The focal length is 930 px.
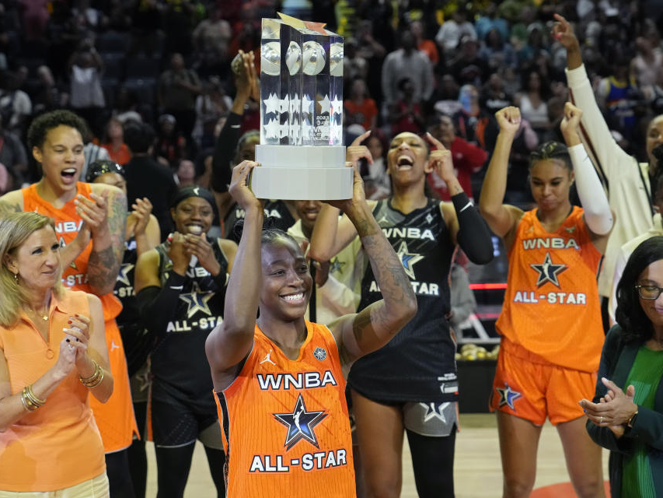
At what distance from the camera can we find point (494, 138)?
362 inches

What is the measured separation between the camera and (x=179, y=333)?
398 cm

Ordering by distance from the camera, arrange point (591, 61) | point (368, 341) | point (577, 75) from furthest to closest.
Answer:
point (591, 61) > point (577, 75) > point (368, 341)

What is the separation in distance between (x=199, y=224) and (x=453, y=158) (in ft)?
12.3

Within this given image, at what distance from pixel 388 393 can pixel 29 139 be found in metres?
1.85

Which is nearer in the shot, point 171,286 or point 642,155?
point 171,286

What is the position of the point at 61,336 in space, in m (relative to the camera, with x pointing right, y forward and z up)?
(-0.91, 3.13, -0.29)

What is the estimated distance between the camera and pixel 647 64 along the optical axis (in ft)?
36.5

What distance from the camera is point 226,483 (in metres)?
2.71

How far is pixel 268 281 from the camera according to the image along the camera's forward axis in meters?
2.63

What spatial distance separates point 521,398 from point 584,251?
70 centimetres

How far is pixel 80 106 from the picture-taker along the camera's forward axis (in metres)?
10.8

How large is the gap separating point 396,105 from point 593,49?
3061 mm

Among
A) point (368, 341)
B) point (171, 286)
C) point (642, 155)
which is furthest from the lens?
point (642, 155)

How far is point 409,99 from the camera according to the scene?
34.4 feet

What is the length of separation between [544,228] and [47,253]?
84.5 inches

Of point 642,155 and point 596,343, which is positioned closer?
point 596,343

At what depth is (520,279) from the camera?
4.10 metres

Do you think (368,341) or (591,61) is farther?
(591,61)

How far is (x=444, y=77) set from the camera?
10.7 metres

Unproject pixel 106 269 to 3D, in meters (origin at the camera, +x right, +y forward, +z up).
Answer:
(-0.91, 3.74, -0.08)

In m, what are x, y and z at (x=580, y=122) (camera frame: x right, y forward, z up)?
(1.23, 4.58, 0.62)

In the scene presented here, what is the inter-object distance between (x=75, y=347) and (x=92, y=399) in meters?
0.86
